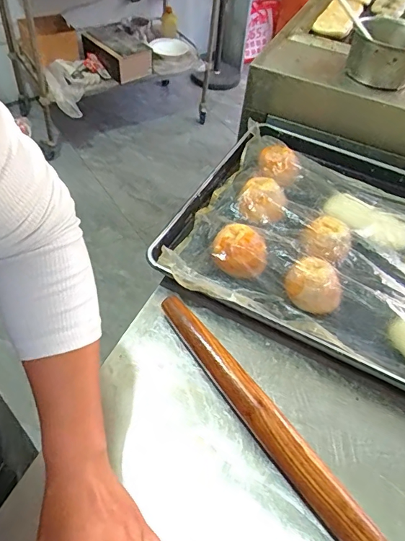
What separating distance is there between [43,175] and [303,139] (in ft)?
1.77

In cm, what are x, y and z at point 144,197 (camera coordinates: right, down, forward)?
(-24.2, -30.5, 170.7)

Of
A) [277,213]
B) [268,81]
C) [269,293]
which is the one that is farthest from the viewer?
[268,81]

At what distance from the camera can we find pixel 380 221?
0.61m

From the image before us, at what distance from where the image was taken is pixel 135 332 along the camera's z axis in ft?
1.62

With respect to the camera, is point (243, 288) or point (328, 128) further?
point (328, 128)

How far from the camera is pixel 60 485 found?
32.2cm

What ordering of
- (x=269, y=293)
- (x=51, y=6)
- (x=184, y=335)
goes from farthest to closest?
1. (x=51, y=6)
2. (x=269, y=293)
3. (x=184, y=335)

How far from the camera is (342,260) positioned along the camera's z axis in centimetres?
53.6

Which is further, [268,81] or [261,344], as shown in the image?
[268,81]

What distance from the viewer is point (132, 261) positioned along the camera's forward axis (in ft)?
5.02

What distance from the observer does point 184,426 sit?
1.421 feet

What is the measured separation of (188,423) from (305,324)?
0.580 feet

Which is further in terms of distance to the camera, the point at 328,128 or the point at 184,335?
the point at 328,128

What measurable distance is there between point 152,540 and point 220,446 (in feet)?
0.36

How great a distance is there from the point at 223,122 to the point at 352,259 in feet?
5.29

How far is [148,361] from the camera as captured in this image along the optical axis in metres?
0.47

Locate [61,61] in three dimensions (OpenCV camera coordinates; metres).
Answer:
(-0.555, -0.821, 1.612)

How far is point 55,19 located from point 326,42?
1275 mm

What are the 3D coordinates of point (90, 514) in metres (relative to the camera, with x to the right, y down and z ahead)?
(-0.086, 0.187, 0.314)

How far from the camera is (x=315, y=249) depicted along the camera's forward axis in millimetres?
543

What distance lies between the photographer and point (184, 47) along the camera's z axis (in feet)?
5.92

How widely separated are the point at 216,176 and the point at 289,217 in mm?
164
